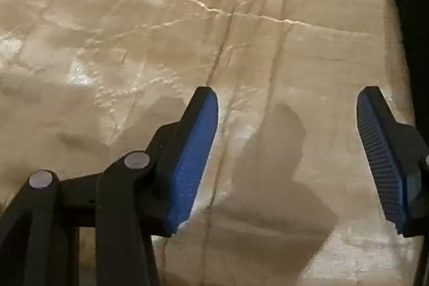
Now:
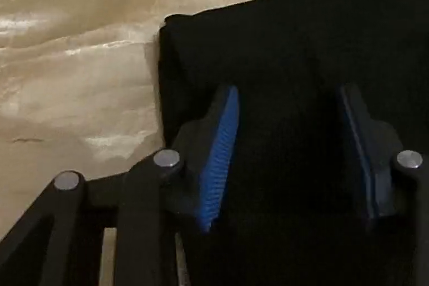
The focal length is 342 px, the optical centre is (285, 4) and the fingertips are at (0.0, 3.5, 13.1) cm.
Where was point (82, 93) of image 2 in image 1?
[340, 4]
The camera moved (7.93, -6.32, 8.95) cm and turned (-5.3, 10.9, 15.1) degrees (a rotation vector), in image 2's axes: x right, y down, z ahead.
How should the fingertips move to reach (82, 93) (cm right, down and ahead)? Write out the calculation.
In image 1: (340, 4)
Lens distortion: too large to triangulate
Depth ≈ 12.9 cm
Right of the camera ≈ -9.0 cm
Down from the camera ≈ 3.9 cm
From the fingertips = (right, down, depth) - fingertips = (-9.0, 3.9, 12.9) - (0.0, 3.5, 13.1) = (-9.0, 0.4, -0.2) cm
Would closing now pinch that exact spot? no
